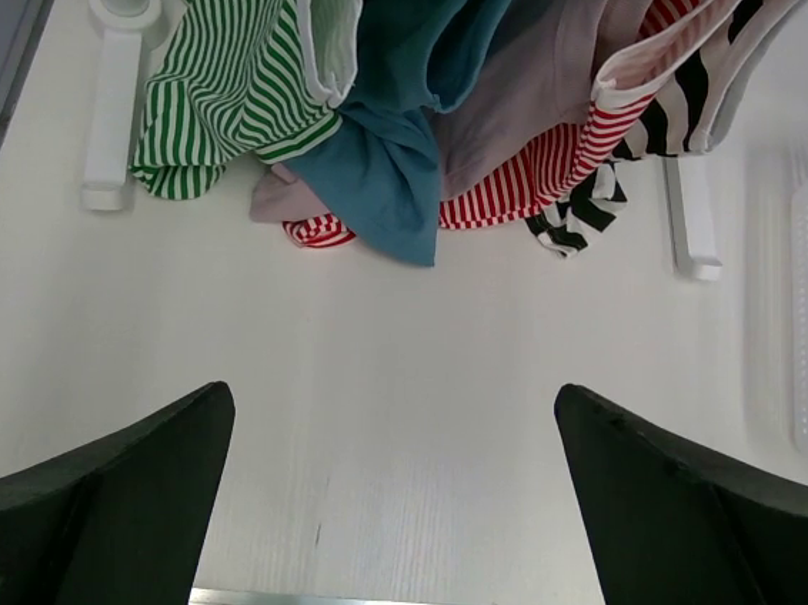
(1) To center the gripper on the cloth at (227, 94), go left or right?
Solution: left
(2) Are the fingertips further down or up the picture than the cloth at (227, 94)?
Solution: down
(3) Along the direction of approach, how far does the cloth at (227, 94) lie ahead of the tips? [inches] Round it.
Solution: approximately 11 inches
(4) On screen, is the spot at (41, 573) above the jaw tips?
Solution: no
